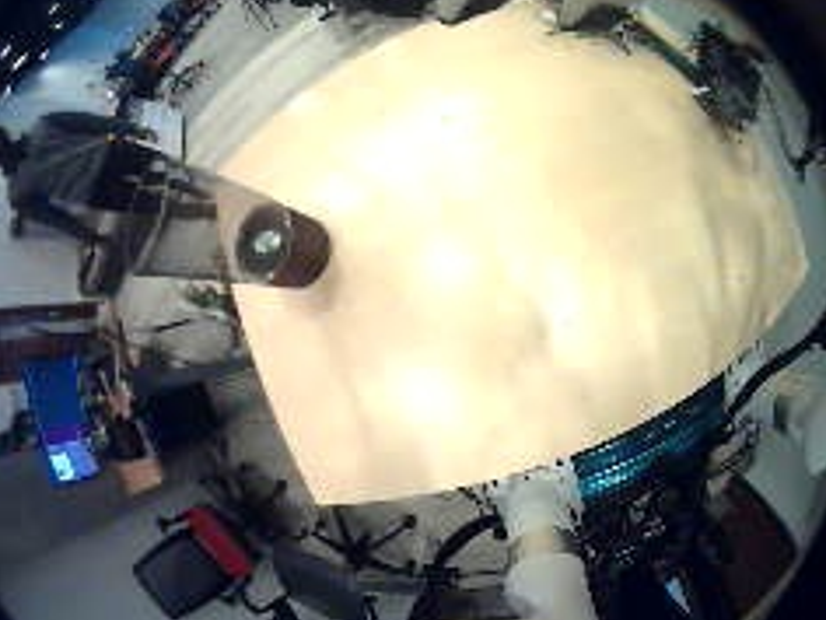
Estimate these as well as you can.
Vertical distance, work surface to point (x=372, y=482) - 0 millimeters.
